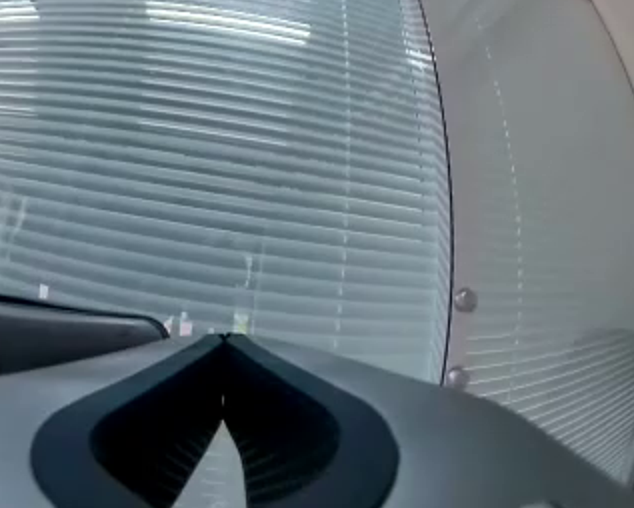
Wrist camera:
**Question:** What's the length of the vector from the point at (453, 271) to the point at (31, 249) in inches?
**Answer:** 22.4 inches.

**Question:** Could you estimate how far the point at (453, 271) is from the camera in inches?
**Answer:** 17.8 inches.

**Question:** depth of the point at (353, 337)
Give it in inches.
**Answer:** 15.8 inches.

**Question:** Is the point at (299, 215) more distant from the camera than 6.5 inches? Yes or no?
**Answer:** Yes.

